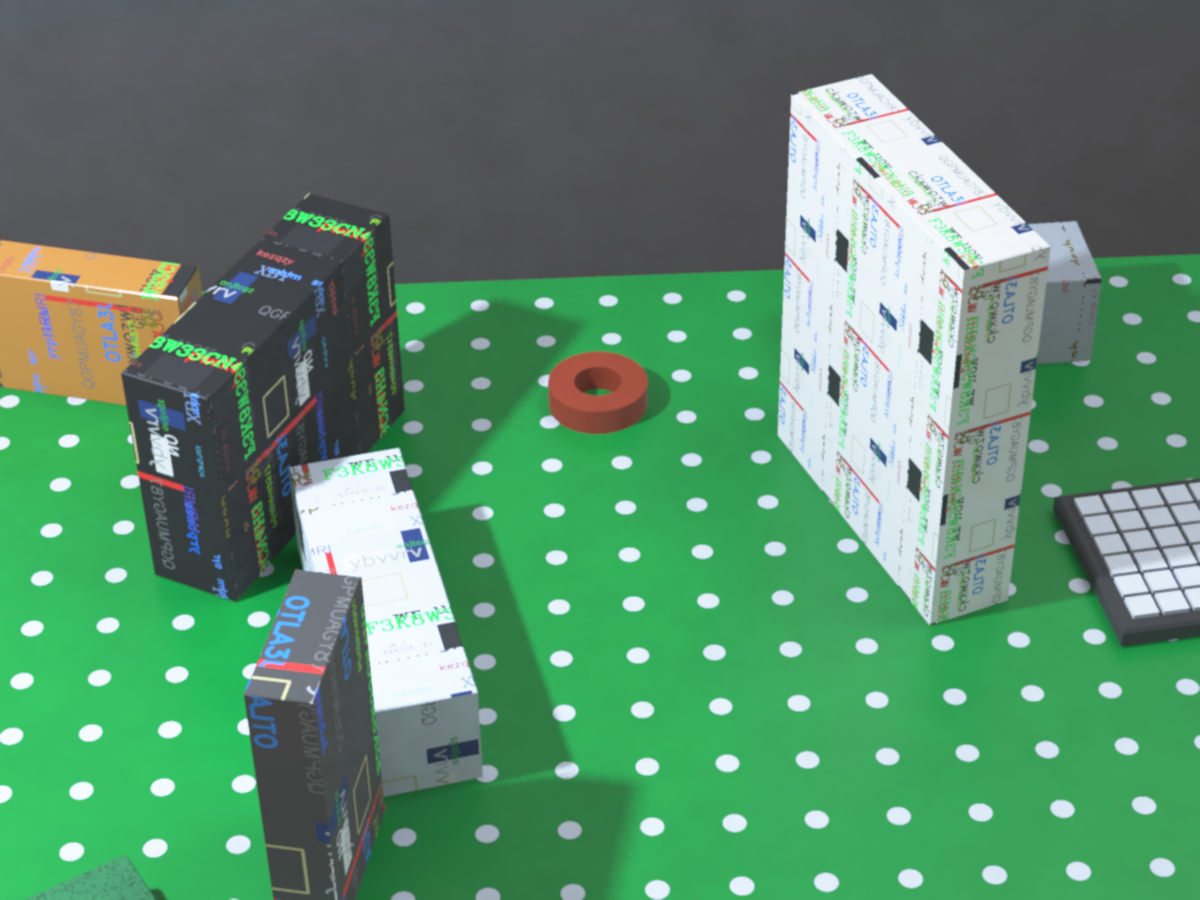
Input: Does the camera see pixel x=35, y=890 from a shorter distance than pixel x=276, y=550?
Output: yes
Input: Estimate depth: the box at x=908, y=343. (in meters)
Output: 1.42
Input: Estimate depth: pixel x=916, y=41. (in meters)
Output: 1.95
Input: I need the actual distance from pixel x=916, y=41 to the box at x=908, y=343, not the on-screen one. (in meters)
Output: 0.59
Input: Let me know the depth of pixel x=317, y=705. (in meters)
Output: 1.21
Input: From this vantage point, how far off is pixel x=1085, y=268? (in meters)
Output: 1.67
